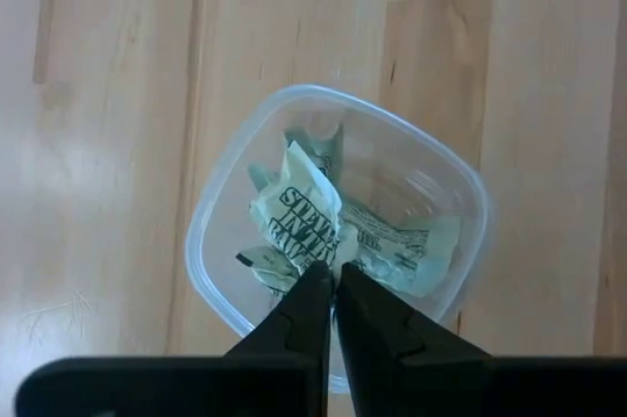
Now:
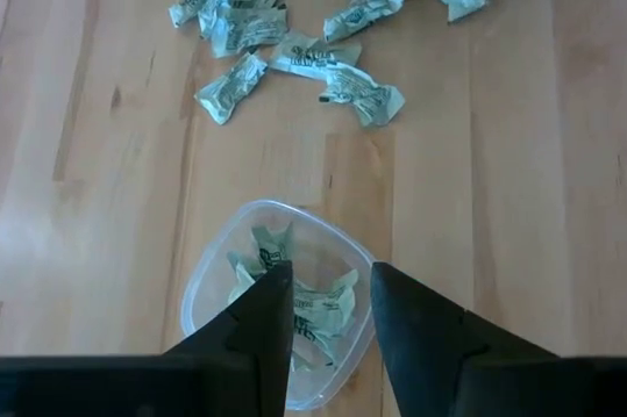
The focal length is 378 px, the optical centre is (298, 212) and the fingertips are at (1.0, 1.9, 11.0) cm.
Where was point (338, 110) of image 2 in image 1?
out of view
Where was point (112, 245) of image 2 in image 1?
[108, 162]
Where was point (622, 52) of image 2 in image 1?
out of view
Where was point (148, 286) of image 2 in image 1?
[153, 213]
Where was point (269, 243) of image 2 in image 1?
[308, 154]
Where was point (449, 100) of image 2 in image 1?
out of view
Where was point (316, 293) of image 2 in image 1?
[384, 224]
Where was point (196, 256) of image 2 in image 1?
[206, 174]
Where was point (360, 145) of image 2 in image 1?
[438, 18]
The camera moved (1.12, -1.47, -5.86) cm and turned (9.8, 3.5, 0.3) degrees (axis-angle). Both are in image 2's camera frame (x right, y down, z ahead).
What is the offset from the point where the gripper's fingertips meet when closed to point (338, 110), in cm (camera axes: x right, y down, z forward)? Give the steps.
Match in image 1: out of view, so can't triangulate
Depth ~ 24.4 cm
Right of the camera = (x - centre x) * depth / focal length = (338 - 298) * 24.4 / 378 = 2.6 cm
Down from the camera = (y - centre y) * depth / focal length = (110 - 212) * 24.4 / 378 = -6.6 cm
Offset = (right, down, depth) - fingertips = (2.6, -6.6, 24.4) - (1.0, 1.9, 11.0) = (1.6, -8.5, 13.4) cm
Would the fingertips close on that exact spot? no
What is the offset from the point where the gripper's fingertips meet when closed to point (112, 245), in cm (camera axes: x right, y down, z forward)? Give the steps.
Match in image 1: (108, 162)
Lens distortion: small
Corrected for the turn = (108, 162) rotated by (-9.8, -3.5, -0.3) degrees = (80, 227)
Disparity in x = 80 - 112 = -32 px
Pixels from centre = 80 - 298 = -218 px
Depth = (focal length * move right - pixels from centre * move ahead) / disparity = (378 * 1.12 - (-218) * (-5.86)) / (-32) = (423.36 - 1277.48) / (-32) = -854.12 / (-32) = 26.7 cm
Right of the camera = (x - centre x) * depth / focal length = (112 - 298) * 26.7 / 378 = -13.1 cm
Down from the camera = (y - centre y) * depth / focal length = (245 - 212) * 26.7 / 378 = 2.3 cm
Offset = (right, down, depth) - fingertips = (-13.1, 2.3, 26.7) - (1.0, 1.9, 11.0) = (-14.1, 0.4, 15.7) cm
Would the fingertips close on that exact spot? no
